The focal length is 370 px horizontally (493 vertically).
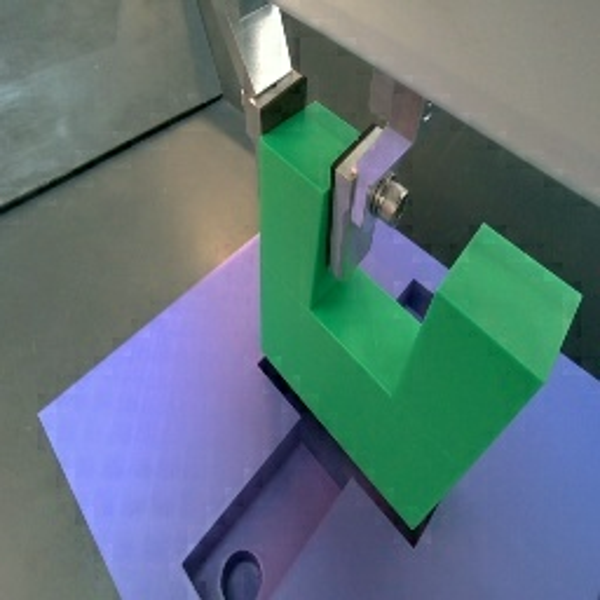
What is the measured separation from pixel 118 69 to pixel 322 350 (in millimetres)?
396

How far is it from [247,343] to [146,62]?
34.5 centimetres

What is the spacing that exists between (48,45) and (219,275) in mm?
310

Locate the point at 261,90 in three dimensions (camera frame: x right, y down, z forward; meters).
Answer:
(-0.011, -0.054, 0.125)

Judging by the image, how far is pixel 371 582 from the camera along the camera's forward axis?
15.3 centimetres

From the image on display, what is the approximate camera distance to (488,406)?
101mm

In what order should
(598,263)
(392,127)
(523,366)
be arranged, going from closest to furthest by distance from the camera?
(523,366)
(392,127)
(598,263)

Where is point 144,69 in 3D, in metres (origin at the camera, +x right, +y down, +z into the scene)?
(-0.175, -0.203, 0.425)

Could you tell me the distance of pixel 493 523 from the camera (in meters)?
0.166

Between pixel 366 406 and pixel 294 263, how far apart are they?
52 millimetres

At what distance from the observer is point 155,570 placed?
0.504ft

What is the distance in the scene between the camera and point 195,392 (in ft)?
0.648

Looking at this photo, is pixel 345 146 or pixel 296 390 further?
pixel 296 390

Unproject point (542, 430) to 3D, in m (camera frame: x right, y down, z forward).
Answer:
(0.131, 0.051, 0.190)

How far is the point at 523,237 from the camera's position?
0.924 ft

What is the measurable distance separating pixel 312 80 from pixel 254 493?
1.050ft

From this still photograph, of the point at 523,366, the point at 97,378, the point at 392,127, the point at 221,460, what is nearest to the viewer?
the point at 523,366

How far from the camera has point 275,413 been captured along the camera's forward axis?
0.632ft

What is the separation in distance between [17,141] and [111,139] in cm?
8.5

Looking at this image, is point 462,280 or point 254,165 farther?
point 254,165

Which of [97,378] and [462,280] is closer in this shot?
[462,280]

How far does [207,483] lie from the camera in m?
0.173

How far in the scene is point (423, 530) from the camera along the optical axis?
0.168 m
